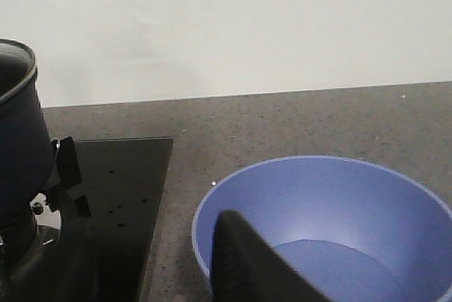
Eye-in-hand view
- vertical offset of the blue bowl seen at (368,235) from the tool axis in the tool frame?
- Move the gripper 5.1 inches down.
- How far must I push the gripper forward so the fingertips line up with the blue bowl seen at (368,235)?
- The blue bowl: 7.7 inches.
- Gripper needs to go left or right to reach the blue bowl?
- My answer: right.
